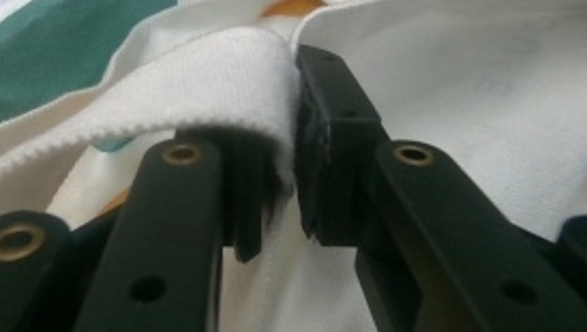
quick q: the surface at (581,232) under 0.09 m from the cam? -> yes
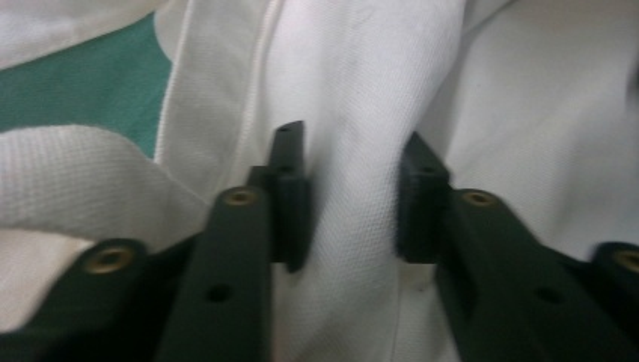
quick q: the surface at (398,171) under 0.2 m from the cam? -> yes
